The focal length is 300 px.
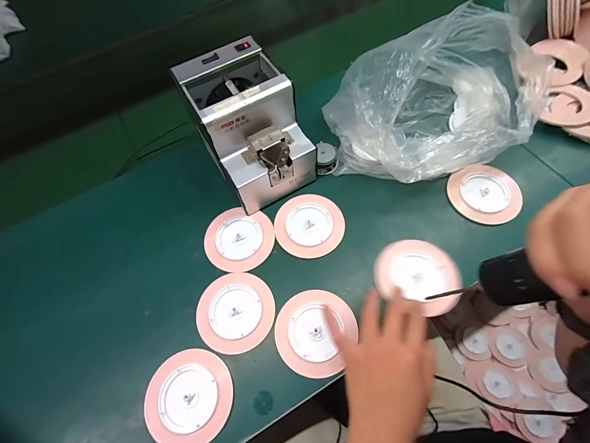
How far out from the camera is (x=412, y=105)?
53.5cm

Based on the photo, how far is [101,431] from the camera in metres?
0.347

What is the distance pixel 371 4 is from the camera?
1.033 metres

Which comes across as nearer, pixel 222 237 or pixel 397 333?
pixel 397 333

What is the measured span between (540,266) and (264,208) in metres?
0.350

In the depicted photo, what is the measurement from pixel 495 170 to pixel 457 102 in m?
0.147

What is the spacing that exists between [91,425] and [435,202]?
535 millimetres

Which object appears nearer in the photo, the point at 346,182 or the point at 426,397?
the point at 426,397

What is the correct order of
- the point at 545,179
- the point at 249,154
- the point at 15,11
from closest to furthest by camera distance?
the point at 249,154, the point at 545,179, the point at 15,11

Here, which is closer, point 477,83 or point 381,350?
point 381,350

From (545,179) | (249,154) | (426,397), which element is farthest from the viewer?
(545,179)

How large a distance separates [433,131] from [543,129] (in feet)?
0.541

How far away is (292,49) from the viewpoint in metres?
1.021

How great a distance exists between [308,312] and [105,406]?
0.267 m

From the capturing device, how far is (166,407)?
34.8cm

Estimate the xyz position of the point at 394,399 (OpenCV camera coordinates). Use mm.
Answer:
(98, 176, 296)

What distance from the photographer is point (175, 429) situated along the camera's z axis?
335 millimetres

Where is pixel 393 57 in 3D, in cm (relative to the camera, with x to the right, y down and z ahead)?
(12.2, -20.3, 37.1)

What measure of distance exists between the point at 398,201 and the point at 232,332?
0.304 m

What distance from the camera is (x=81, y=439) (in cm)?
34.3

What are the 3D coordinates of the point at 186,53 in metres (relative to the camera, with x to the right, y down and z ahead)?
(-0.326, -0.505, 0.898)

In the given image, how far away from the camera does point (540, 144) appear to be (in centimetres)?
47.2

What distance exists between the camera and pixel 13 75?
70.9cm
